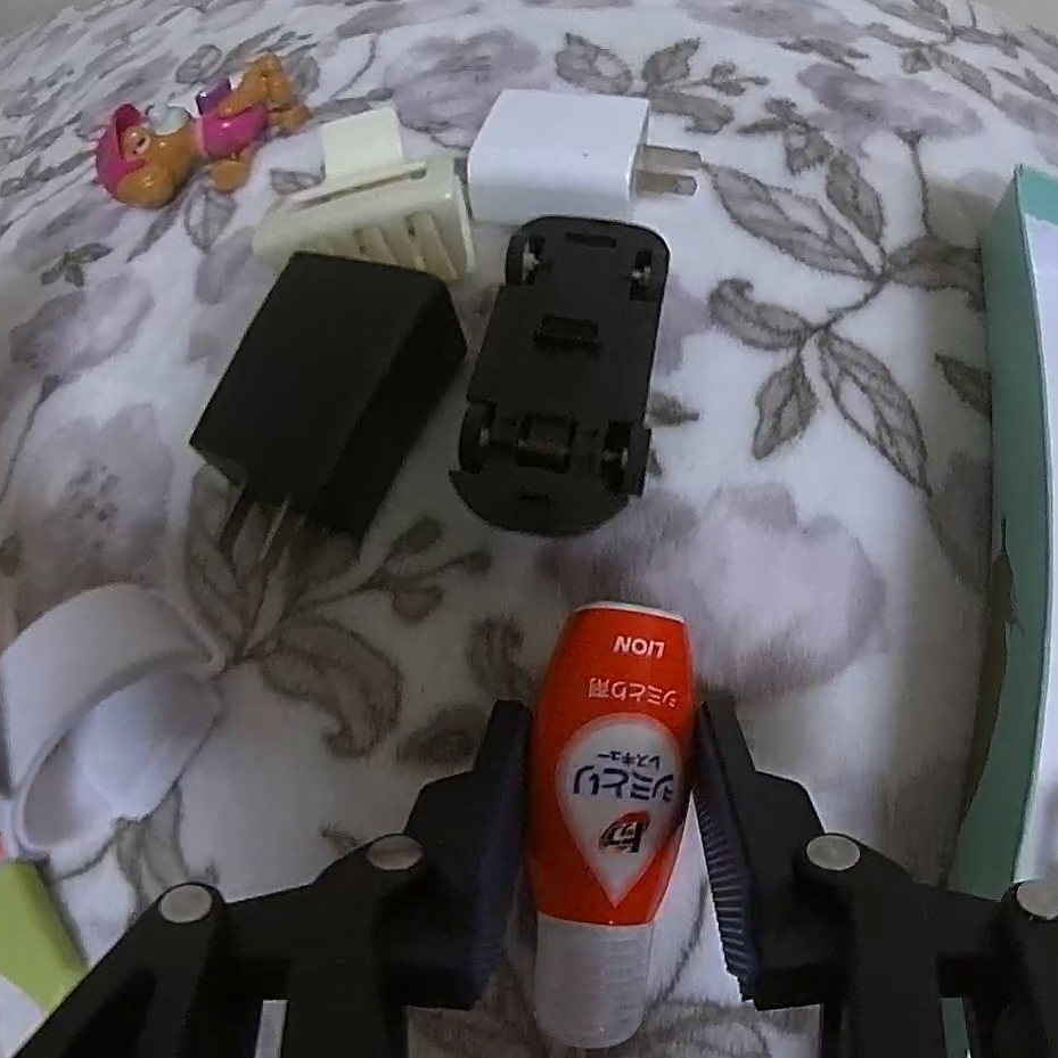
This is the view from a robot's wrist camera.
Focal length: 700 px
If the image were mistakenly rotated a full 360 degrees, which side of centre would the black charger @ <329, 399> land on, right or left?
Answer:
left
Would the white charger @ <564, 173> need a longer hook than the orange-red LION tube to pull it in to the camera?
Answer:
yes
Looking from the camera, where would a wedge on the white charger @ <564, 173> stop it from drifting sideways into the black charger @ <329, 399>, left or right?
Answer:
left
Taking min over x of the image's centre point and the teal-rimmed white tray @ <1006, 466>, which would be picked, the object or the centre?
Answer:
the centre
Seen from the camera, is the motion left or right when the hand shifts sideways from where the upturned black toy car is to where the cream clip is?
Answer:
left
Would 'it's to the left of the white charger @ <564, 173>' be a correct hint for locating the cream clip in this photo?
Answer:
yes
